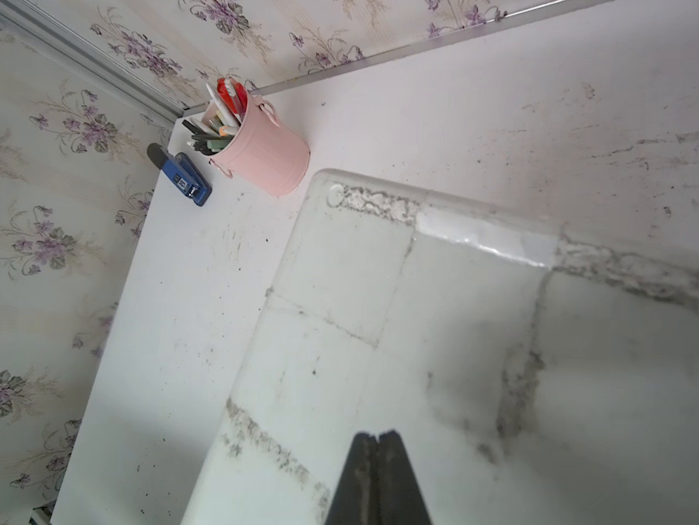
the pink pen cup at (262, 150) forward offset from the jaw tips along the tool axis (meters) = 0.40
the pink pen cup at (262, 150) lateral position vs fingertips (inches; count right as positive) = -5
